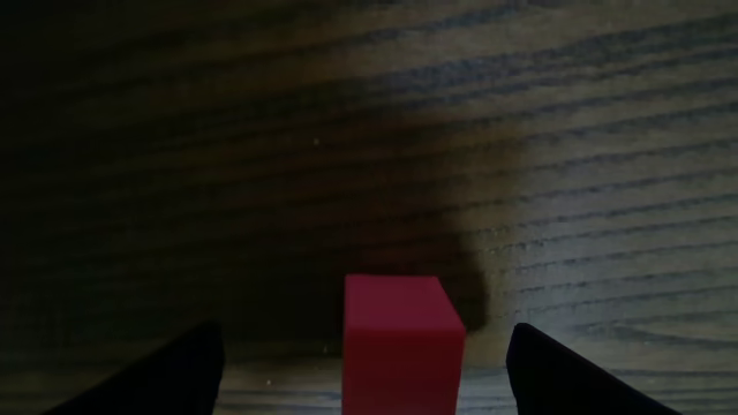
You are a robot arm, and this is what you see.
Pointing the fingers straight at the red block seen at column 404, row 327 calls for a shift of 0.9 centimeters right and 1.8 centimeters up.
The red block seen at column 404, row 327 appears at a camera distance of 7.8 centimeters.
